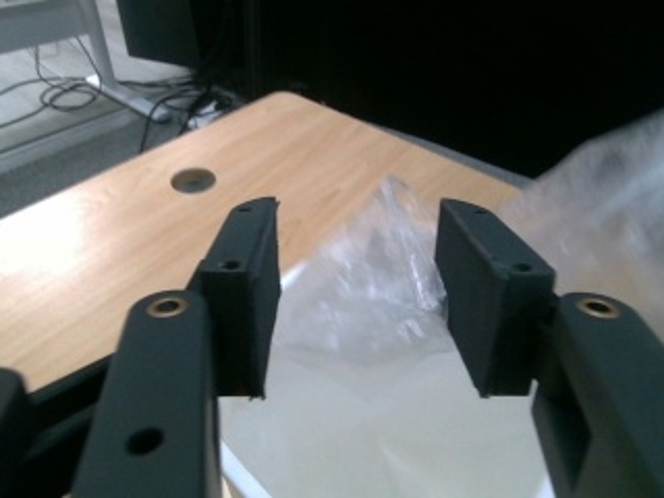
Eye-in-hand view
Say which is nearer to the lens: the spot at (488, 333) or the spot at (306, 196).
the spot at (488, 333)
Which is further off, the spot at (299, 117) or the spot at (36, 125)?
the spot at (36, 125)
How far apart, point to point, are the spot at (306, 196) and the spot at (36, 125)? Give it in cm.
164.9 centimeters
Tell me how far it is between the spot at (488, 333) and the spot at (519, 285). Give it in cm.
1.2 centimeters
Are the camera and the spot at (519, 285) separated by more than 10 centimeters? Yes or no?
no
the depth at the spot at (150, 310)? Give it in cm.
7.2 centimeters
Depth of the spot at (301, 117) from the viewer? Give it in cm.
62.8 centimeters
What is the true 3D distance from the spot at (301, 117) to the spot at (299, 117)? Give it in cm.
0.3 centimeters
